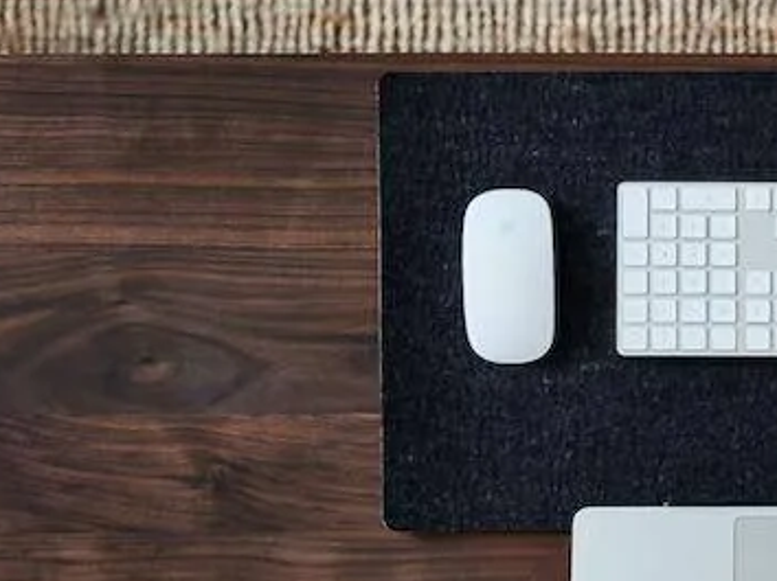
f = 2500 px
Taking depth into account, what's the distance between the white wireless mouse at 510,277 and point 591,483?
Approximately 0.15 m
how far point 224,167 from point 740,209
Approximately 0.34 m
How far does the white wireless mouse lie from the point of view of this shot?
Approximately 1.62 m
